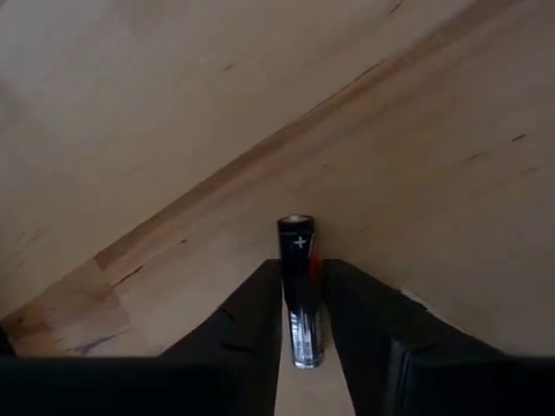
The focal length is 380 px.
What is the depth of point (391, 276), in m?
0.099
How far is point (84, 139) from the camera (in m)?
0.127
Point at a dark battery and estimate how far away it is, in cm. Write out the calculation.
Position in the image: (298, 288)
Edges: (295, 215), (308, 368)
Span in the image = √((308 - 295)² + (368 - 215)²) = 154 px
Actual span ≈ 4.5 cm
Distance = focal length × actual span / span in the image = 380 × 4.5 / 154 = 11.1 cm
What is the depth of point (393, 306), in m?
0.073
